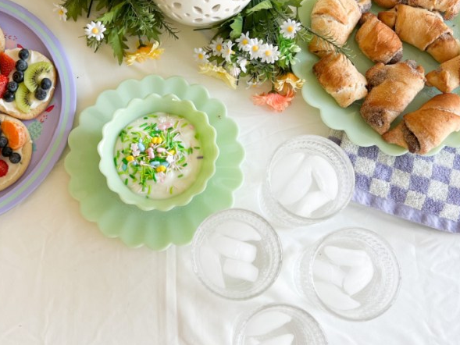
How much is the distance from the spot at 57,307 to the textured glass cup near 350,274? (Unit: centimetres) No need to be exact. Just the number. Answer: 28
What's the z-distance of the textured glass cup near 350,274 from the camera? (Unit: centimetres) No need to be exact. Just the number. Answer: 64
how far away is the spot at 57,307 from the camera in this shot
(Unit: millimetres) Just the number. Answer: 664
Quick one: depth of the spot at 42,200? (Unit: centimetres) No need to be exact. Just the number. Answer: 69
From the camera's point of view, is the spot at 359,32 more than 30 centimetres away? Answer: yes
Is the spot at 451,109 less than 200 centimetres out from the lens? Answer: yes
